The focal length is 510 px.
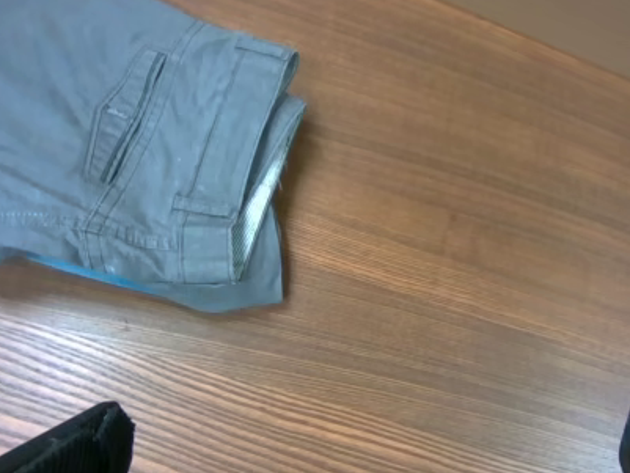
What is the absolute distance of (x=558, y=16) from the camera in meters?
0.584

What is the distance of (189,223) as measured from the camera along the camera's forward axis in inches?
16.09

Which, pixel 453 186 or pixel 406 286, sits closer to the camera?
pixel 406 286

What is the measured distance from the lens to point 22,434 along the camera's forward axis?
0.413 meters

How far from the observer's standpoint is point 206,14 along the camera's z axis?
1.850 ft

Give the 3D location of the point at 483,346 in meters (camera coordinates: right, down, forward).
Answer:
(0.166, 0.109, 0.485)

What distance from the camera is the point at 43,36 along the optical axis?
43.6cm

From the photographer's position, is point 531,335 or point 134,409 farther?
point 531,335

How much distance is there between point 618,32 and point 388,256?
0.403 meters

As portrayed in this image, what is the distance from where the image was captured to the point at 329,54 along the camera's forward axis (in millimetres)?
571

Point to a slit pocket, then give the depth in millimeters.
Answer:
(126, 113), 437 millimeters

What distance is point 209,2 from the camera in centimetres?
57.0

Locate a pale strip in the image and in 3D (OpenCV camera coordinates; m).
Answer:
(261,201), at (-0.043, -0.029, 0.442)

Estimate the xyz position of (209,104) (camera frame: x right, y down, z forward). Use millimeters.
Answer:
(-85, -109, 439)

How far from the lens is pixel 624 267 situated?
0.537 metres

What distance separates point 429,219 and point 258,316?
0.200 metres

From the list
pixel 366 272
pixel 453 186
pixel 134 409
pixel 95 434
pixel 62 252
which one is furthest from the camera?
pixel 453 186

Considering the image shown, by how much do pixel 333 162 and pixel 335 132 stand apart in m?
0.035

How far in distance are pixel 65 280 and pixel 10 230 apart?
0.096 meters
